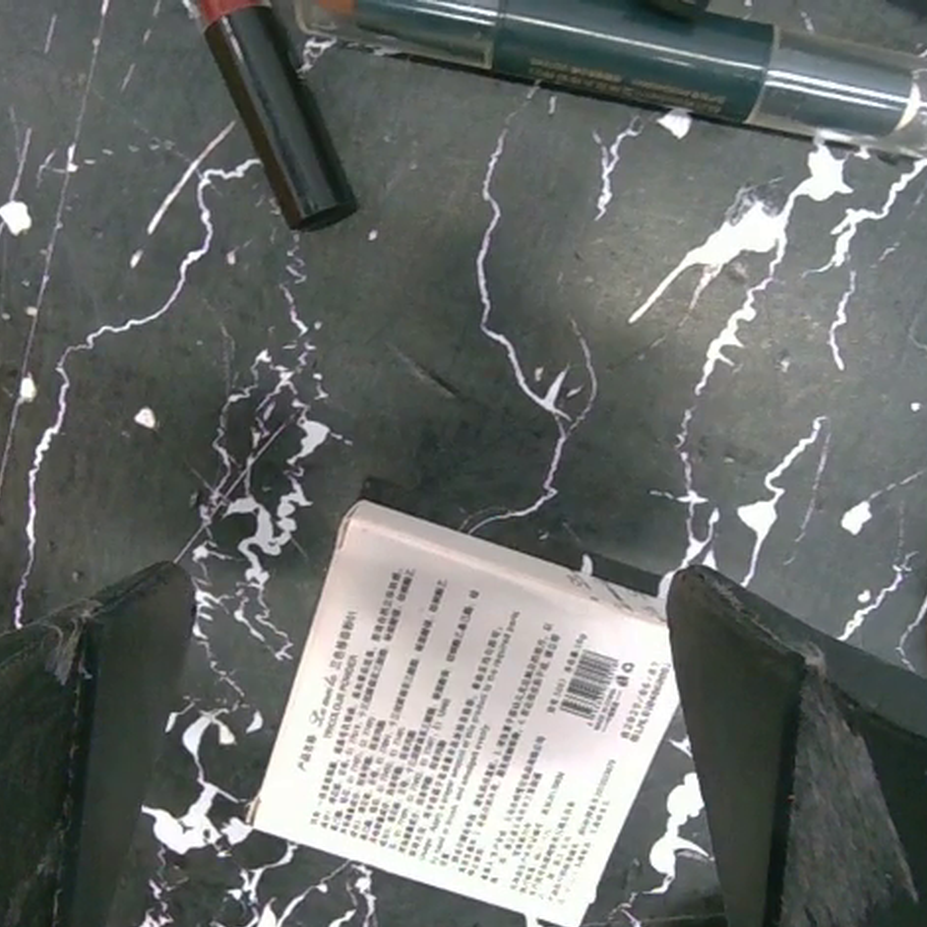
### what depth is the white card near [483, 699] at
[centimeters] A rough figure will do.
18

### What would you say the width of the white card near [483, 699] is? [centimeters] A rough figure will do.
8

